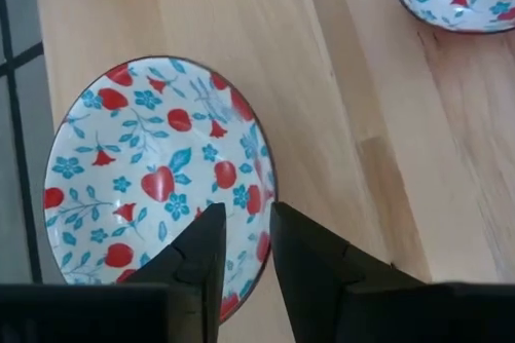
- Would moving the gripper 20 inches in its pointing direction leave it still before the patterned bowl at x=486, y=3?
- No.
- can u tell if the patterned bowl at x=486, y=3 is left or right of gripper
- Right.
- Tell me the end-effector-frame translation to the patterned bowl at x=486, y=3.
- 7.5 inches to the right, then 3.3 inches up, then 7.1 inches forward.
